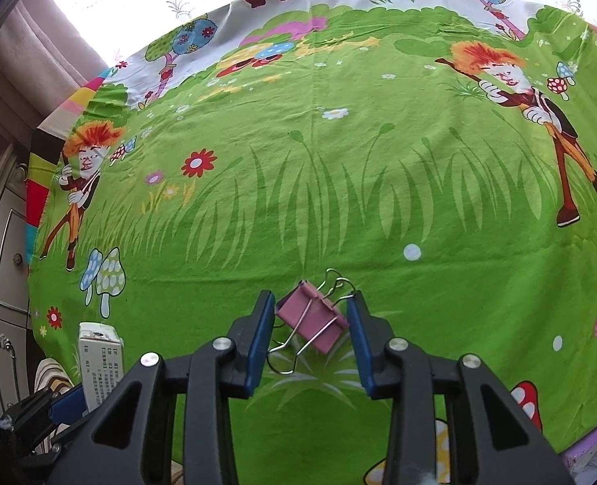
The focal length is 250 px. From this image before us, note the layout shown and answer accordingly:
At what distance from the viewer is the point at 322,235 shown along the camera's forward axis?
145 mm

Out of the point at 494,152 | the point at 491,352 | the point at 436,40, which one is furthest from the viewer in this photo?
the point at 436,40

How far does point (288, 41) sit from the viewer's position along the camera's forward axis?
0.262 metres

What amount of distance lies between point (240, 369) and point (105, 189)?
0.319 meters

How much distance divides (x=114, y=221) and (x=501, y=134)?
37.3cm

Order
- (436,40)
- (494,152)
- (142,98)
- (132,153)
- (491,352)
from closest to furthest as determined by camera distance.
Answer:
1. (491,352)
2. (494,152)
3. (436,40)
4. (132,153)
5. (142,98)

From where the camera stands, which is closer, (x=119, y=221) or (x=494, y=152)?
(x=494, y=152)

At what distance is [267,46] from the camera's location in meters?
0.273

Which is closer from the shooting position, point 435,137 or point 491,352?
point 491,352

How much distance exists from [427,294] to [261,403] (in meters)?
0.110

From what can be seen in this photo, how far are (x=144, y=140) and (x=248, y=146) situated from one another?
0.182m

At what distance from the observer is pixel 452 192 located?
0.430 feet

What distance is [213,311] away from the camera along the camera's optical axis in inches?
5.85

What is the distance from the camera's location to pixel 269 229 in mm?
157

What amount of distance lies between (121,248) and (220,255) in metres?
0.125

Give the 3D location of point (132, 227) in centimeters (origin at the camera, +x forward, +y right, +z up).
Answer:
(20.1, -15.9, 1.3)

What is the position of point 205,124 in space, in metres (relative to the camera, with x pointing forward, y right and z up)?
(0.226, -0.098, 0.121)

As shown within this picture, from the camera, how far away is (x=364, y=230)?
5.48 inches

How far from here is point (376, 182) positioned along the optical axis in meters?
0.147

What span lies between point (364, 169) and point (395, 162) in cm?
2.1

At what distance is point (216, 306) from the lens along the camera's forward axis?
14.9cm

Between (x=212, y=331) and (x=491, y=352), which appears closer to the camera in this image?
(x=491, y=352)

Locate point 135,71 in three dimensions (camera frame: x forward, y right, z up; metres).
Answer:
(0.341, -0.348, 0.347)
